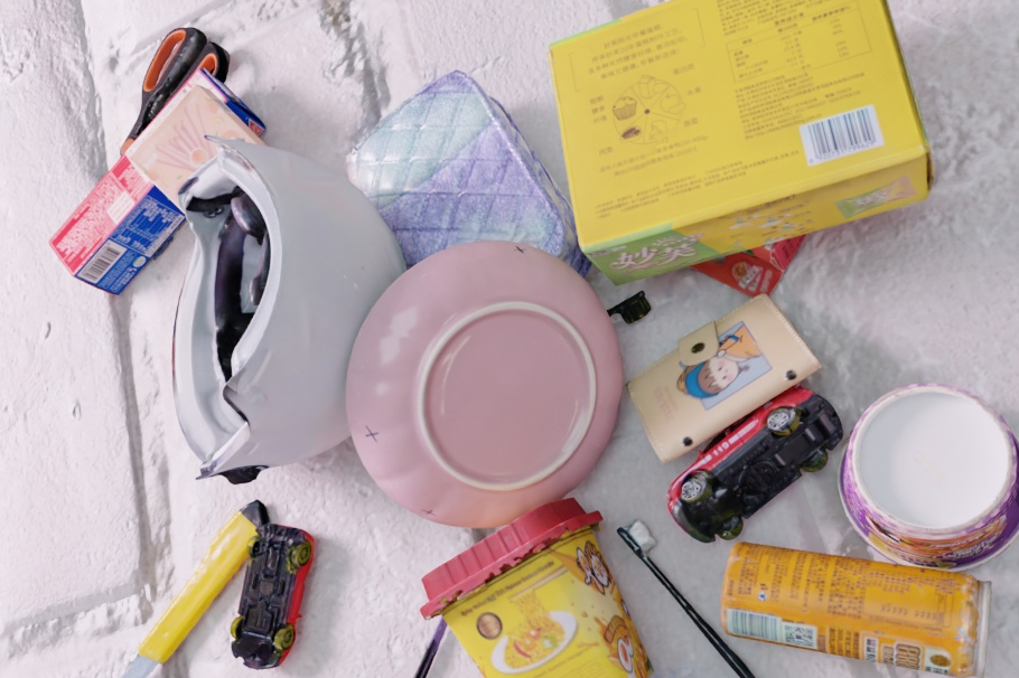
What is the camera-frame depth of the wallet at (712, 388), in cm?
66.8
